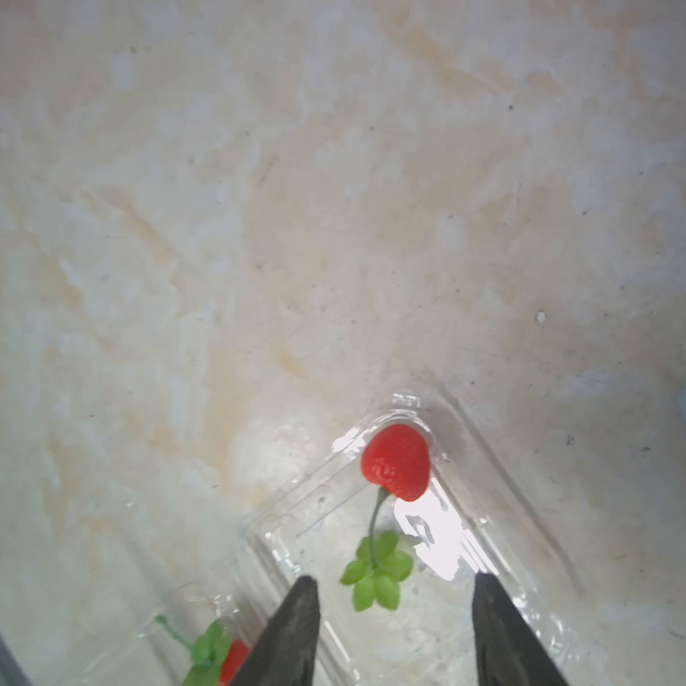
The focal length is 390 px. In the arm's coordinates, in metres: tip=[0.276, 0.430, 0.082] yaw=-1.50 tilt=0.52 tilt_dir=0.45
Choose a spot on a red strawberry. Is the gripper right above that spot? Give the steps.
Red strawberry: at (395, 465)
Going straight down, the gripper lands at: (433, 493)
Error right in the picture ≈ -0.011 m
Error up in the picture ≈ 0.015 m
Picture right, in the arm's axes = (cos(yaw), sin(yaw)) = (cos(-1.50), sin(-1.50)) = (0.071, -0.997)
Picture up, in the arm's axes = (-sin(yaw), cos(yaw)) = (0.997, 0.071)
Move = error right × picture right + error up × picture up = -0.011 × (0.071, -0.997) + 0.015 × (0.997, 0.071) = (0.014, 0.012) m
Goal = tip + move = (0.276, 0.430) + (0.014, 0.012) = (0.290, 0.442) m
Length of the move = √(0.014² + 0.012²) = 0.018 m
Lined up (within 0.02 m)? 0.018 < 0.02, so yes
